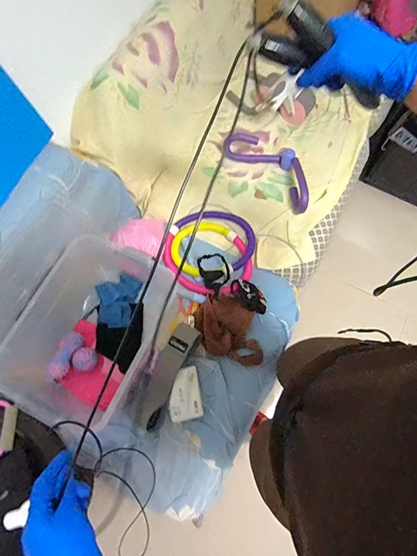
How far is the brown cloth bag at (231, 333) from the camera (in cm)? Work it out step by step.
Edges: (209, 295), (260, 364)
Real size ≈ 27.2 cm
Size in pixels = √((260 - 209)² + (364 - 295)²) = 86 px
Focal length ≈ 330 px
Depth = focal length × real size / size in pixels = 330 × 27.2 / 86 = 104.4 cm
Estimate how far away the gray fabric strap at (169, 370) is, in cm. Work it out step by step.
Edges: (187, 324), (148, 431)
Real size ≈ 35.2 cm
Size in pixels = √((187 - 148)² + (431 - 324)²) = 114 px
Depth = focal length × real size / size in pixels = 330 × 35.2 / 114 = 101.9 cm
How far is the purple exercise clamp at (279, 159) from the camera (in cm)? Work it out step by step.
Edges: (225, 138), (308, 205)
Real size ≈ 41.0 cm
Size in pixels = √((308 - 225)² + (205 - 138)²) = 107 px
Depth = focal length × real size / size in pixels = 330 × 41.0 / 107 = 126.4 cm
